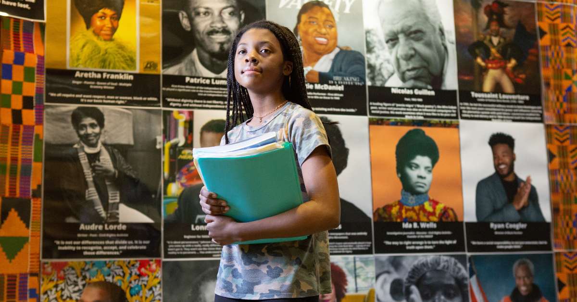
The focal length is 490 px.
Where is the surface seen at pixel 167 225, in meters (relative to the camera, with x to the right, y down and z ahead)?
(-0.60, 0.37, 2.44)

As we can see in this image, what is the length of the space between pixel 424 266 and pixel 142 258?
1.54 meters

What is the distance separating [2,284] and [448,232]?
89.4 inches

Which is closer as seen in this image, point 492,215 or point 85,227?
point 85,227

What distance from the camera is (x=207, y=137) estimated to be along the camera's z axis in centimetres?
254

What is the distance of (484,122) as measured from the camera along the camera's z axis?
9.77 ft

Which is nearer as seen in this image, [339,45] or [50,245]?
[50,245]

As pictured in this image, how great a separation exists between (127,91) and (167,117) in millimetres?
239

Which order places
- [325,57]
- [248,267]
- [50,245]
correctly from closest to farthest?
[248,267] → [50,245] → [325,57]

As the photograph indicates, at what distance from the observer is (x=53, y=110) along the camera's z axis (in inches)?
92.4

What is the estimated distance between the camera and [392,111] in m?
2.83

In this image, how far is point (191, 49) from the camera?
2.59 meters

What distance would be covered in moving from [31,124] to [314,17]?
158 cm

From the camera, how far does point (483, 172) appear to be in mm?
2934

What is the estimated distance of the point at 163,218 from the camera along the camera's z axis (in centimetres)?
244

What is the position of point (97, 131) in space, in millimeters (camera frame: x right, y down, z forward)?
(-936, -96, 2398)

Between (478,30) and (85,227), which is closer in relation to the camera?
(85,227)

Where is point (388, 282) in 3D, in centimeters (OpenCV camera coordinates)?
(55, 72, 269)

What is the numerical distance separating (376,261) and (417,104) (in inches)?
37.1

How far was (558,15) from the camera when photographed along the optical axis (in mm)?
3174

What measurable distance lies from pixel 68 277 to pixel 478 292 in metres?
2.19

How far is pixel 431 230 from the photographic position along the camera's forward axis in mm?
2797

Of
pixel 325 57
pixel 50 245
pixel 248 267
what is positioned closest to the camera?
pixel 248 267
